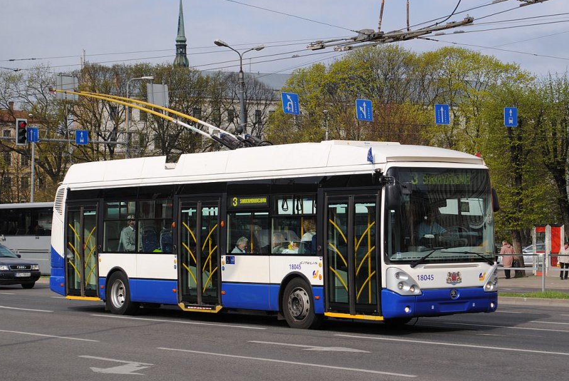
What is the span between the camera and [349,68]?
62299 mm

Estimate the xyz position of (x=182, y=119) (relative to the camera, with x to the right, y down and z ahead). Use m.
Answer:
(-7.28, -5.03, 65.30)

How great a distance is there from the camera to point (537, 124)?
4988cm

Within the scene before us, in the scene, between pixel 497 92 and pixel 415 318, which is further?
pixel 497 92

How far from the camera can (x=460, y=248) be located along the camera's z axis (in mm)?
14432

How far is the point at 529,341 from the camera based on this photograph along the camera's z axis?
13279 mm

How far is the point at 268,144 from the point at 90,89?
4346cm

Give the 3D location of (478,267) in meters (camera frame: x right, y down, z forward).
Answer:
(3.08, 1.22, 14.56)

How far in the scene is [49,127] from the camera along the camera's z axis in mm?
61218

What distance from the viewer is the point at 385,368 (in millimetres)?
10517

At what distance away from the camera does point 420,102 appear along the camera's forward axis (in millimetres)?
64041

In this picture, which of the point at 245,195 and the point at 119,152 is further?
the point at 119,152

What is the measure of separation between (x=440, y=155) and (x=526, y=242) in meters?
55.7

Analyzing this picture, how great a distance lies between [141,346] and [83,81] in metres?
51.1

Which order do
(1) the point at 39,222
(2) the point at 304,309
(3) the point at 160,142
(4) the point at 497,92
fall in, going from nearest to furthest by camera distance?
(2) the point at 304,309, (1) the point at 39,222, (4) the point at 497,92, (3) the point at 160,142

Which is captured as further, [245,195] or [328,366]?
[245,195]

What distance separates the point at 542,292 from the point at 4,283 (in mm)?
16975

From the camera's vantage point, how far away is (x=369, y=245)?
1426 cm

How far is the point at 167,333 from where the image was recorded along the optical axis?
15043 millimetres

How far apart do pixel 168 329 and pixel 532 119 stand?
38247 mm

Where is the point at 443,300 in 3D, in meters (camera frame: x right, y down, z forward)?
(2.47, 1.71, 14.21)

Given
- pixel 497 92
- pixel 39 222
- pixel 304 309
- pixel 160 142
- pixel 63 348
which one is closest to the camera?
pixel 63 348

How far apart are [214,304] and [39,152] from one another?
162 ft
